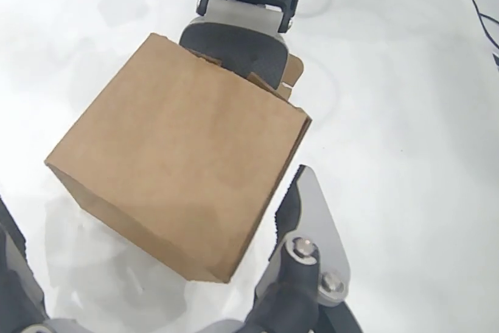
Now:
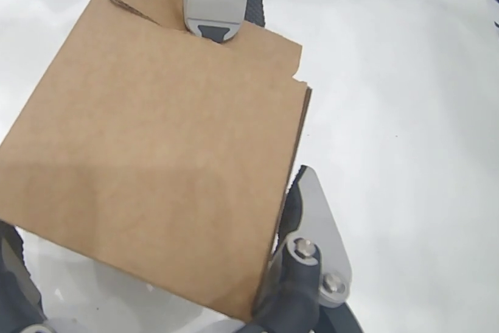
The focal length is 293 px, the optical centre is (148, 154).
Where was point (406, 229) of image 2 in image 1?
[411, 231]
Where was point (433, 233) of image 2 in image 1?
[435, 236]
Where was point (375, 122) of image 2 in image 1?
[381, 138]
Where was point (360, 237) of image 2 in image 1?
[369, 236]
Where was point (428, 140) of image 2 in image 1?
[429, 155]
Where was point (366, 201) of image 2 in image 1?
[374, 205]
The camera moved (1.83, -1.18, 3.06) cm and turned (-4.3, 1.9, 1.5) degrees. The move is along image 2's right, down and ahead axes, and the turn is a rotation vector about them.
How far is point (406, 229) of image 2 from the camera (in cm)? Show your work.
Same point in image 1: (411, 231)
Lens distortion: too large to triangulate
Depth ≈ 16.5 cm
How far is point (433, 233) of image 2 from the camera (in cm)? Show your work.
Same point in image 1: (435, 236)
Lens distortion: too large to triangulate
Depth ≈ 16.6 cm
